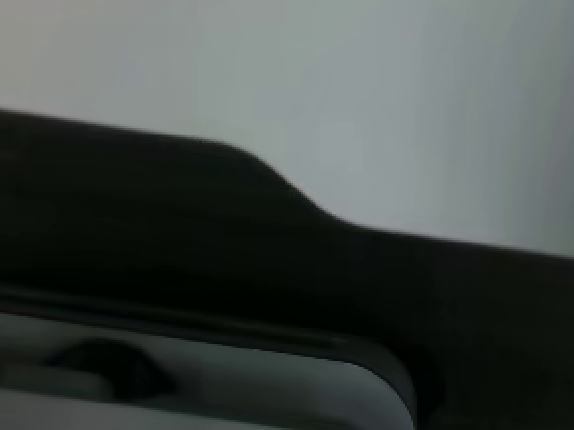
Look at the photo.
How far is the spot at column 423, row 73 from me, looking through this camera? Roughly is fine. about 46 cm
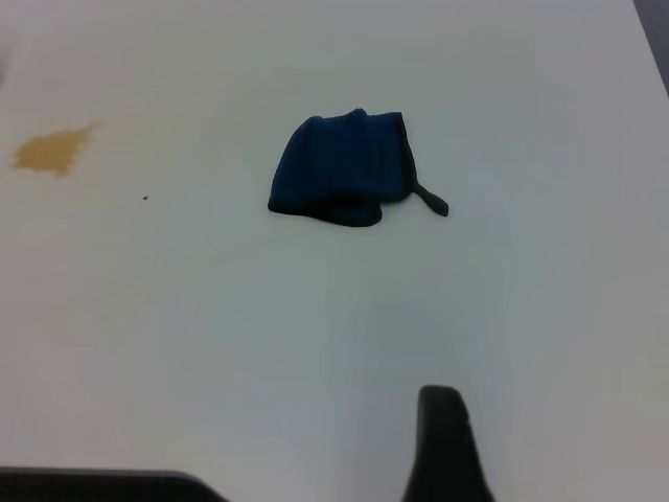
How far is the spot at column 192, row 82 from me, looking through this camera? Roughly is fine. about 67 cm
